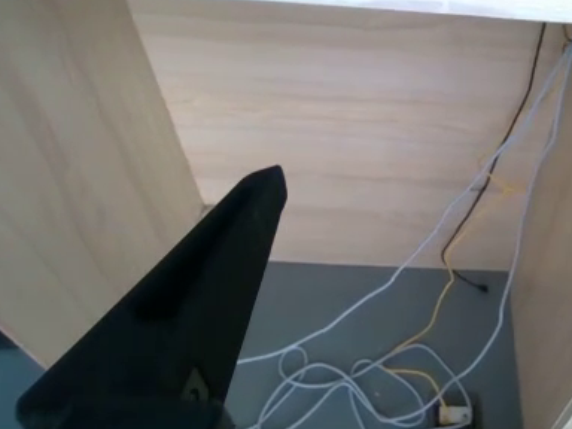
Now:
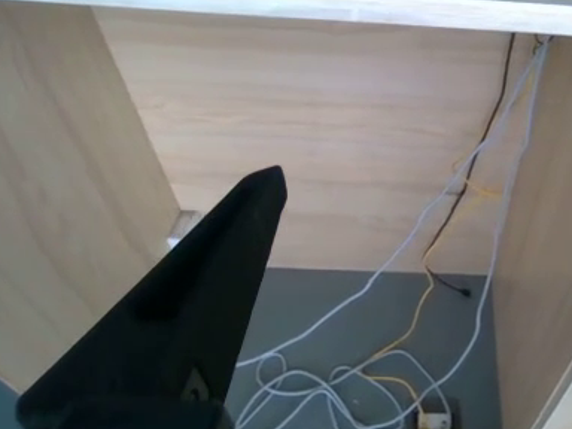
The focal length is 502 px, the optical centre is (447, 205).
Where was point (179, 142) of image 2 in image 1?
[207, 136]
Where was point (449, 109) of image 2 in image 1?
[475, 106]
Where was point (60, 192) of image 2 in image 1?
[98, 184]
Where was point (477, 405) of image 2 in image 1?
[497, 399]
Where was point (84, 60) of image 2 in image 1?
[121, 54]
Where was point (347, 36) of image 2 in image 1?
[379, 33]
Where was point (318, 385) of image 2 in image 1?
[340, 377]
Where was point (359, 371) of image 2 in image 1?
[380, 365]
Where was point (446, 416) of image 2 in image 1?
[467, 409]
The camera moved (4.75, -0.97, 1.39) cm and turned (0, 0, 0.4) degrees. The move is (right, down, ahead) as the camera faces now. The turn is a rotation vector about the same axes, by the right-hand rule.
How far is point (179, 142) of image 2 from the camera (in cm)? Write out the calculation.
Match in image 1: (207, 136)
Lens distortion: small
Corrected for the turn = (207, 136) rotated by (0, 0, -0.4) degrees = (207, 138)
Disparity in x = 207 - 179 = 28 px
Pixels from centre = 207 - 447 = -240 px
Depth = (focal length * move right - pixels from centre * move ahead) / disparity = (502 * 4.75 - (-240) * 1.39) / 28 = (2384.5 - (-333.6)) / 28 = 2718.1 / 28 = 97.1 cm
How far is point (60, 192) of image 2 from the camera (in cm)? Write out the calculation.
Match in image 1: (98, 184)
Lens distortion: small
Corrected for the turn = (98, 184) rotated by (0, 0, -0.4) degrees = (98, 186)
Disparity in x = 98 - 60 = 38 px
Pixels from centre = 98 - 447 = -349 px
Depth = (focal length * move right - pixels from centre * move ahead) / disparity = (502 * 4.75 - (-349) * 1.39) / 38 = (2384.5 - (-485.11)) / 38 = 2869.61 / 38 = 75.5 cm
